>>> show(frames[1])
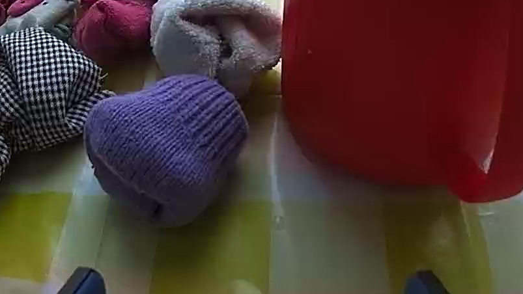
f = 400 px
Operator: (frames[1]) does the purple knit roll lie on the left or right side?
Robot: left
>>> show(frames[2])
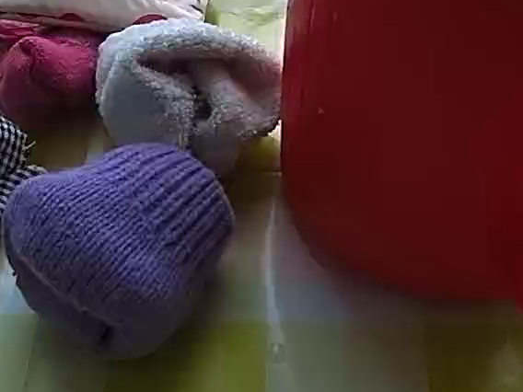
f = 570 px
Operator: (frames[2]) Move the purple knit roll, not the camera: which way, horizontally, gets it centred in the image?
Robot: right
